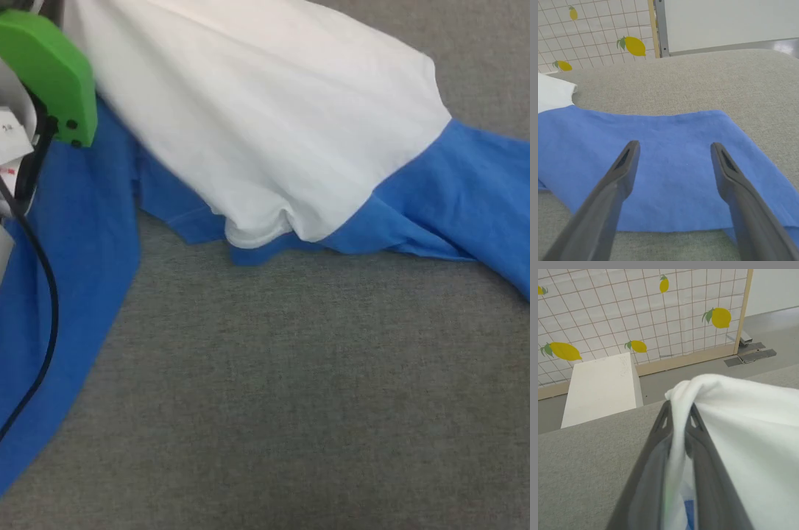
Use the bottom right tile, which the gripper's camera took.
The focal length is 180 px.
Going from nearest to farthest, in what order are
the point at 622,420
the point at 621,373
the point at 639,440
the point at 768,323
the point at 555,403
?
1. the point at 639,440
2. the point at 622,420
3. the point at 621,373
4. the point at 555,403
5. the point at 768,323

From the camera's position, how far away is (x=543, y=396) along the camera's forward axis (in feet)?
2.506

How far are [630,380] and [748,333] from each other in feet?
2.311

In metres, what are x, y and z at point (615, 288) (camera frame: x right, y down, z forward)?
(-0.158, -0.331, 0.511)

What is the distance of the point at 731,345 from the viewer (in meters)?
0.773

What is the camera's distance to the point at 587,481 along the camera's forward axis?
18.8cm

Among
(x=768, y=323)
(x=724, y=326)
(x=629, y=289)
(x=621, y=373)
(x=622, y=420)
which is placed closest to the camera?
(x=622, y=420)

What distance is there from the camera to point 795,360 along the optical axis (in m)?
0.752

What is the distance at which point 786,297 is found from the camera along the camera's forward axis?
833 millimetres

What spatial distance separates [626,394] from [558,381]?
1.195ft

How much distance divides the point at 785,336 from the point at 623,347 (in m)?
0.806

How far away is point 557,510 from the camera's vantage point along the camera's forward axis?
17.3cm

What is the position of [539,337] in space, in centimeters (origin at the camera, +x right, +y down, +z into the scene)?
(-42.5, -20.5, 57.0)

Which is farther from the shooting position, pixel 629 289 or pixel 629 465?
pixel 629 289

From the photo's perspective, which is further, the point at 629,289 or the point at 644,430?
the point at 629,289

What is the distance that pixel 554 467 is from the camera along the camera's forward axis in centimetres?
20.6

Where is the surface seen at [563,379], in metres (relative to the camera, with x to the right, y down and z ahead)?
(-0.427, -0.083, 0.720)

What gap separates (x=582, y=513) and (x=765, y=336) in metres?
1.024

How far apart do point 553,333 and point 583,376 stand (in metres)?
0.166

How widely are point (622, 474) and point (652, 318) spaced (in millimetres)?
554

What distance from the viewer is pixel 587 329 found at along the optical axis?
0.588m

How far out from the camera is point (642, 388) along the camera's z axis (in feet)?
2.512

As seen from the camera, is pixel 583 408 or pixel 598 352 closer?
pixel 583 408
